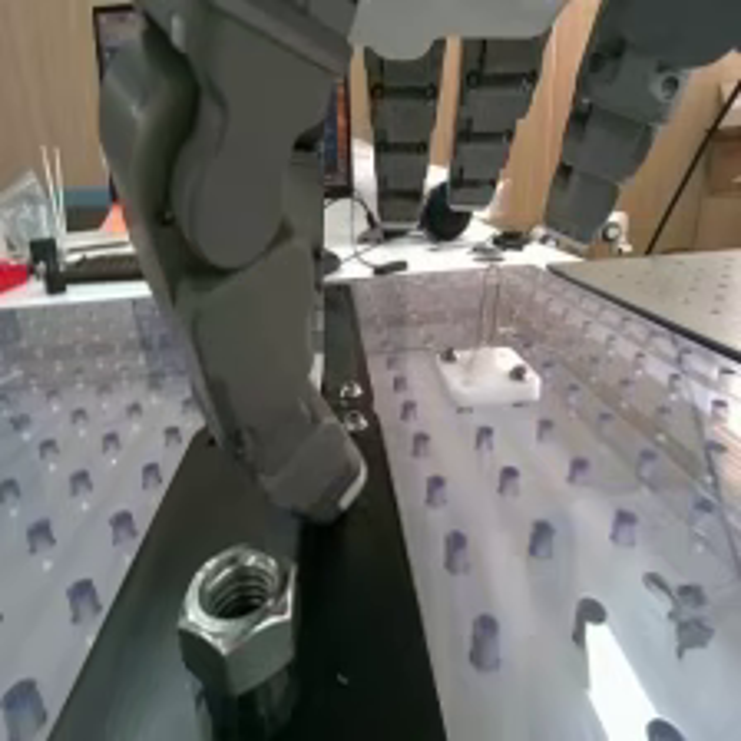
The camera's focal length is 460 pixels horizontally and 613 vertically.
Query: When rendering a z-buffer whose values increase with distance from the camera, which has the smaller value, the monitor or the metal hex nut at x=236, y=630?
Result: The metal hex nut
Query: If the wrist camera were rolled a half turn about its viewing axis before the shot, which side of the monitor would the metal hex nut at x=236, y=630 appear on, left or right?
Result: Left
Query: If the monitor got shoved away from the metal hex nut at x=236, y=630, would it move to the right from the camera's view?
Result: No
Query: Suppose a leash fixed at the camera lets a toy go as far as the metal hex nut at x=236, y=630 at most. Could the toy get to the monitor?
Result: No
